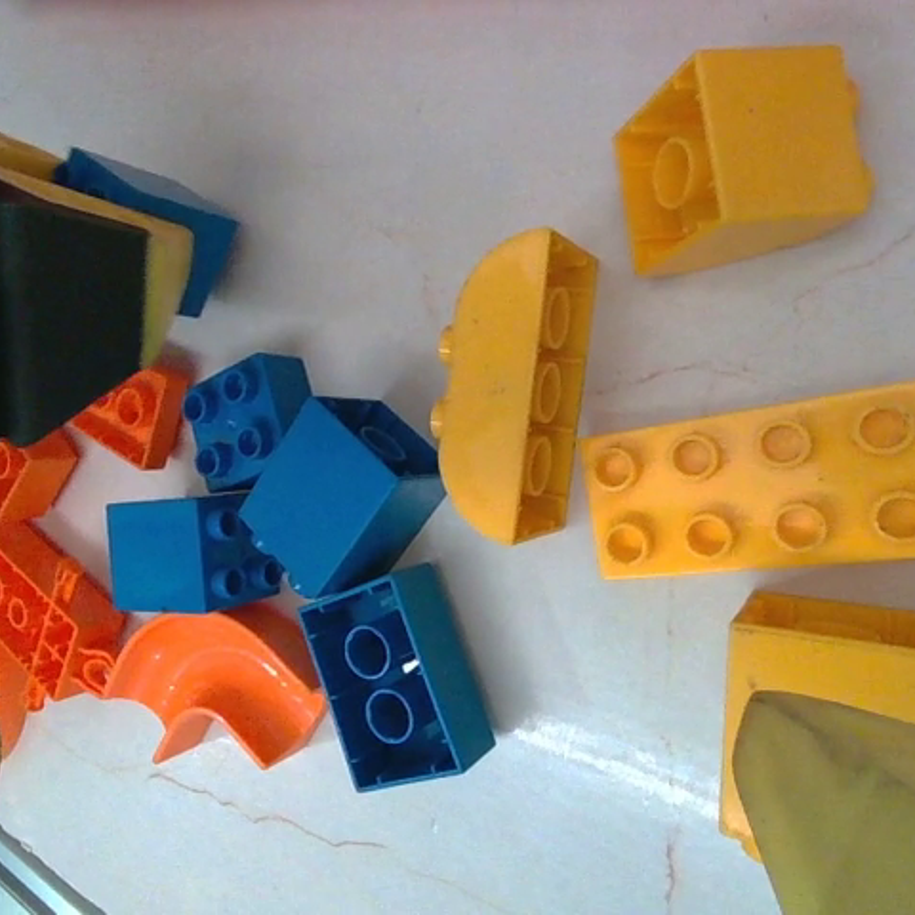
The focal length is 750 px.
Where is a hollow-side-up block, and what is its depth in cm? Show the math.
Location: (742, 155)
Edge pixels: (725, 50), (755, 254)
Apparent size = sqrt((755 - 725)**2 + (254 - 50)**2) = 206 px
Actual size ~ 3.7 cm
Depth = focal length * actual size / apparent size = 750 * 3.7 / 206 = 13.5 cm
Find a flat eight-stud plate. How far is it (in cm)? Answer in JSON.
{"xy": [761, 479], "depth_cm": 14.4}
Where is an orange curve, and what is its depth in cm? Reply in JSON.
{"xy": [218, 689], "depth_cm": 22.6}
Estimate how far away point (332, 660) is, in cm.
18.9
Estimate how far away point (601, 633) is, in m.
0.172
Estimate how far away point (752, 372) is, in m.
0.154
